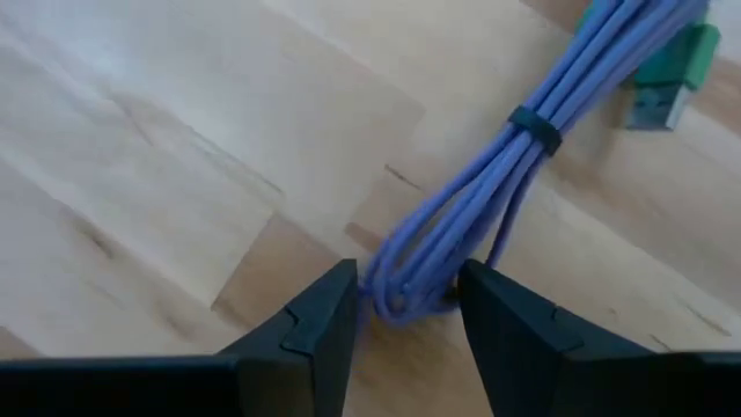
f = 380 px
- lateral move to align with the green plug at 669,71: right: 70 millimeters
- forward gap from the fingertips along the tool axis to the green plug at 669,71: 13 millimeters
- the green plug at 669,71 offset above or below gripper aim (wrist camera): up: 55 millimeters
